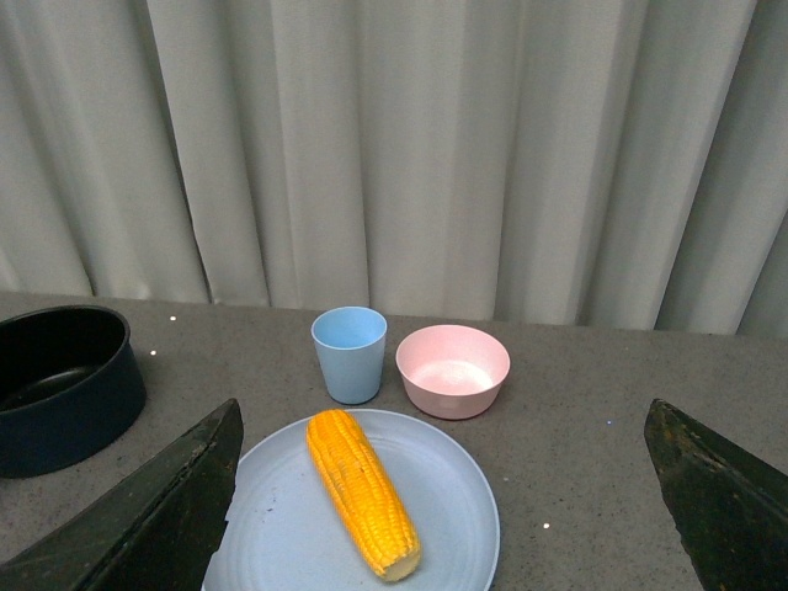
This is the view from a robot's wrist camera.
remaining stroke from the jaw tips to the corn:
161mm
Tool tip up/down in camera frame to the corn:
Down
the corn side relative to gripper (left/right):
Left
